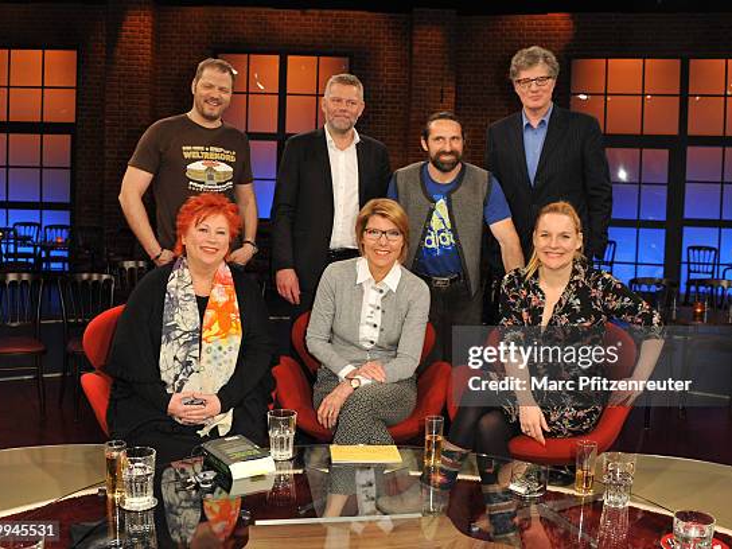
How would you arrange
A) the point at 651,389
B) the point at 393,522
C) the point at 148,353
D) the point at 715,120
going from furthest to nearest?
1. the point at 715,120
2. the point at 651,389
3. the point at 148,353
4. the point at 393,522

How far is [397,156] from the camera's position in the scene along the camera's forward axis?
11738 mm

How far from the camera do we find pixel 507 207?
4269 mm

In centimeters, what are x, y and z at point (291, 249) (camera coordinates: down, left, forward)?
(-12, 35, 443)

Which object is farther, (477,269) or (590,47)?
(590,47)

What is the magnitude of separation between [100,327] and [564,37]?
917 centimetres

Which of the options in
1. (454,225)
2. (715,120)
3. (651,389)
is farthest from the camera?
(715,120)

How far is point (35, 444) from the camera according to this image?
5.07 m

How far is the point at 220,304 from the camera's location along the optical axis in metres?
3.54

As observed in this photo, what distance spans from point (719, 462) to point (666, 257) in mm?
6768

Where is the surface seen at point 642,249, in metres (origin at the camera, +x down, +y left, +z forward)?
(-0.31, -3.44, 11.59)

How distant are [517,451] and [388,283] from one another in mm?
867

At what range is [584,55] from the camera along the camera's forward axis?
37.6 ft

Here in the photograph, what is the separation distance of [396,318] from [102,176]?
8743 mm

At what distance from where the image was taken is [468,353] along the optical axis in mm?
4186

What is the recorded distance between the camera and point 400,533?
2433mm

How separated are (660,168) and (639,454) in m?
7.00

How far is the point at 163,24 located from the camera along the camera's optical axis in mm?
11620

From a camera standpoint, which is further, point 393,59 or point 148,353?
point 393,59

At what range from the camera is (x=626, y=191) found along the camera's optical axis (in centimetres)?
1156

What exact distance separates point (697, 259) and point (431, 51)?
409cm

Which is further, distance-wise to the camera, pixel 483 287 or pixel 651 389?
pixel 651 389

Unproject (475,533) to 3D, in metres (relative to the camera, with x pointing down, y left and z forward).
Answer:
(0.68, -0.29, 2.45)
